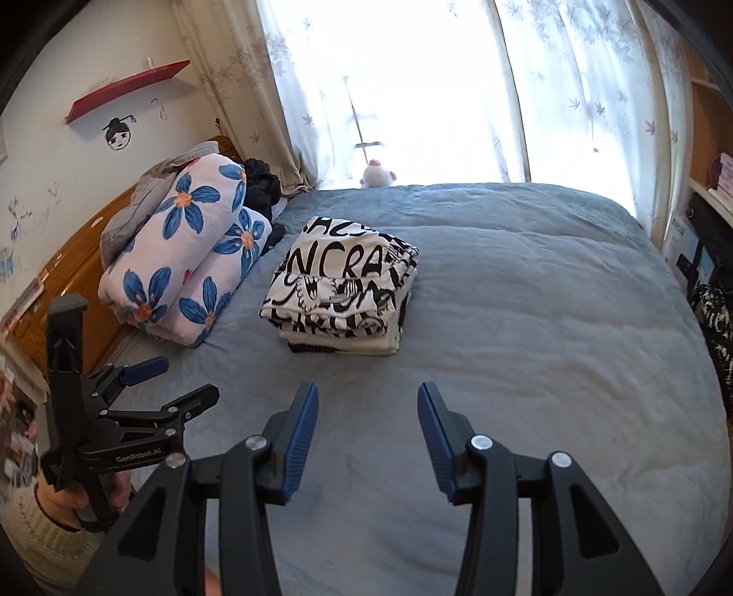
[request] Say the depth of the spot at pixel [288, 227]. No need to be exact.
[reply] 109 cm
[request] The spot at pixel [219, 134] or the spot at pixel [589, 447], which one's closer?
[reply] the spot at pixel [589, 447]
[request] Tell which is farther away: the spot at pixel [345, 123] or the spot at pixel [537, 120].
[reply] the spot at pixel [345, 123]
